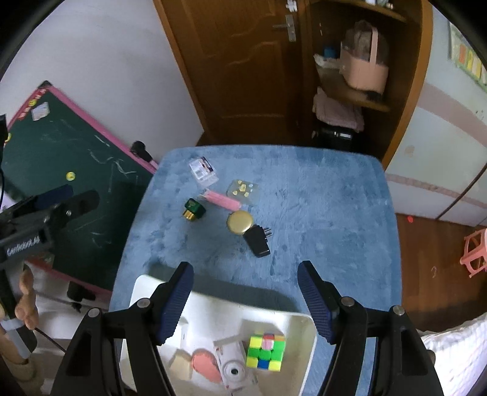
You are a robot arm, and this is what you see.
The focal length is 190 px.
The black plug near (x=257, y=240) and the pink stick near (x=220, y=199) are 12.5 centimetres apart.
Measured point to point, the soft blue table near (x=319, y=213) and the green bottle near (x=193, y=210) are 26.7 centimetres apart.
The direct distance between the colour cube near (x=266, y=351) and the white tray near (x=301, y=350) works out to 6.5 centimetres.
The span of the green bottle from edge to edge is 4.6 centimetres.
